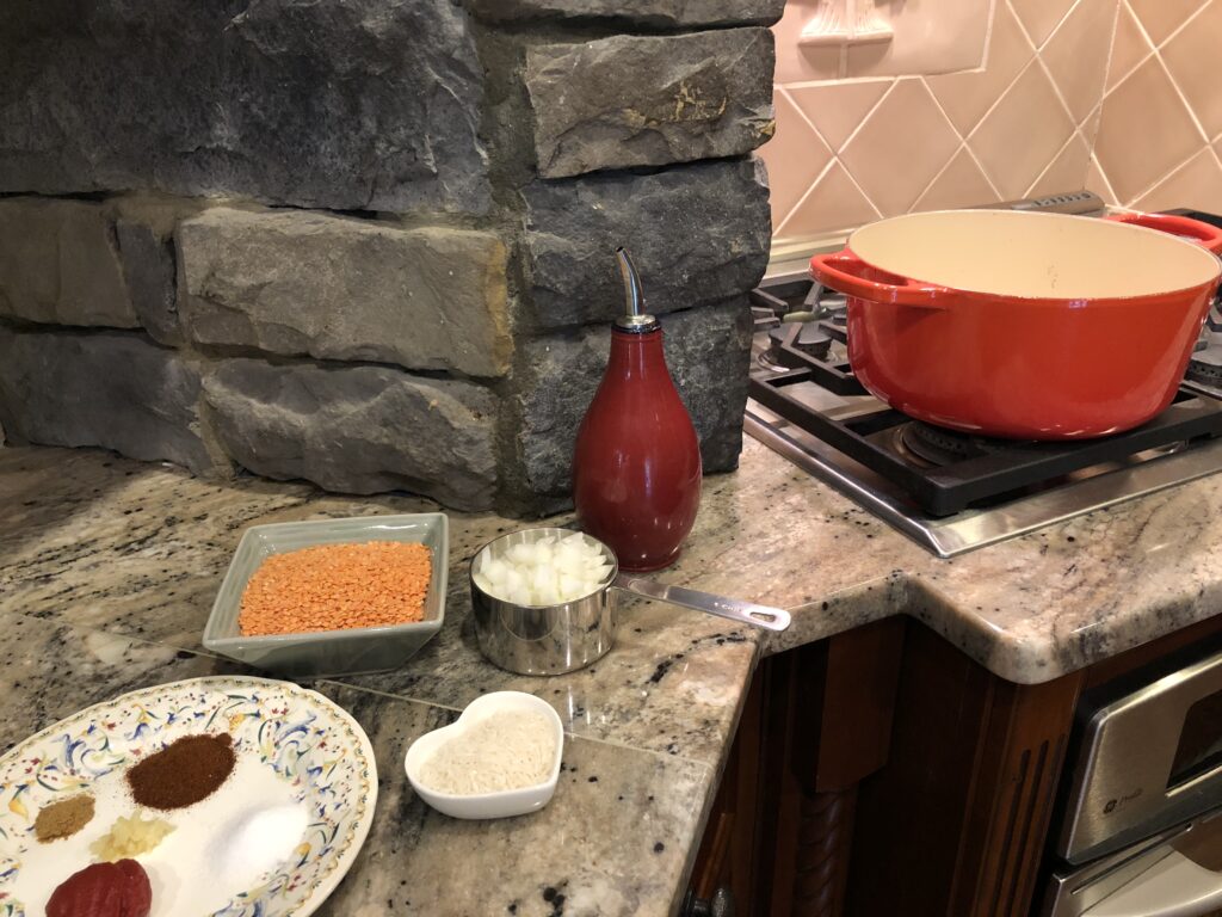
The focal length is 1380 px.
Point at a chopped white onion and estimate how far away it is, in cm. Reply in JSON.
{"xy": [544, 570], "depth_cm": 79.9}
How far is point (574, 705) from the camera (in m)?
0.766
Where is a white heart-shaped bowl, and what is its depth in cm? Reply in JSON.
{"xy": [486, 799], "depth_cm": 68.4}
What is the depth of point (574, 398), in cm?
90.7
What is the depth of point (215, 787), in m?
0.717
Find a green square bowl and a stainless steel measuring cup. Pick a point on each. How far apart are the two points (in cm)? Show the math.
Green square bowl: at (328, 642), depth ≈ 76.2 cm
Stainless steel measuring cup: at (581, 614), depth ≈ 77.6 cm
Gap across the image ≈ 14.0 cm
Depth gap = 77.6 - 76.2 = 1.4 cm
Straight-line distance = √(gap across the image² + depth gap²) = √(14.0² + 1.4²) = 14.1 cm
